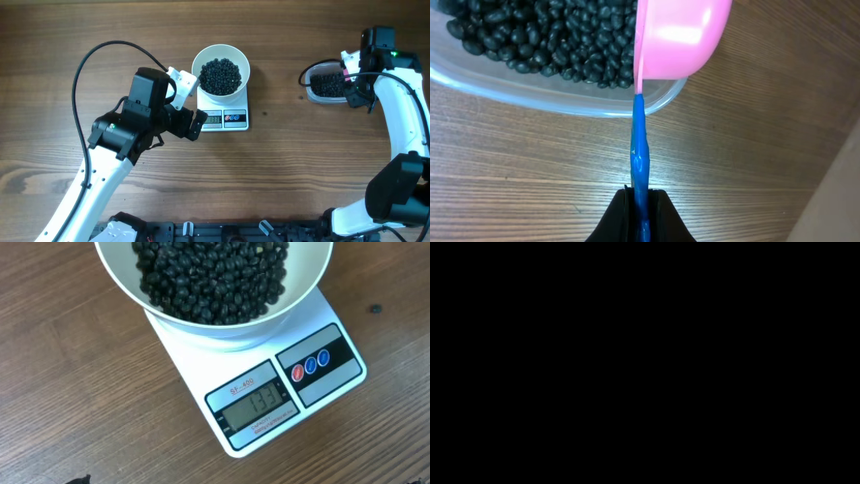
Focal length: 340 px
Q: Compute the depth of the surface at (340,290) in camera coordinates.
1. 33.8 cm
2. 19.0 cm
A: 1. 33.8 cm
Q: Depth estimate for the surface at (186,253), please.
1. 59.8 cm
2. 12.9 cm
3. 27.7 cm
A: 3. 27.7 cm
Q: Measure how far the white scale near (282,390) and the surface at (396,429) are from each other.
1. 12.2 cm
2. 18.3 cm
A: 1. 12.2 cm
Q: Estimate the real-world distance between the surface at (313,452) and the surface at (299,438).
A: 1.8 cm
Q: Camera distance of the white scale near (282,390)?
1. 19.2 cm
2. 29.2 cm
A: 2. 29.2 cm
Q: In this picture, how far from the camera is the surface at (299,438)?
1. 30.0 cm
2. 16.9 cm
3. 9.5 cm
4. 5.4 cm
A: 1. 30.0 cm
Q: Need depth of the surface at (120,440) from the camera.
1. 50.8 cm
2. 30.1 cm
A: 2. 30.1 cm
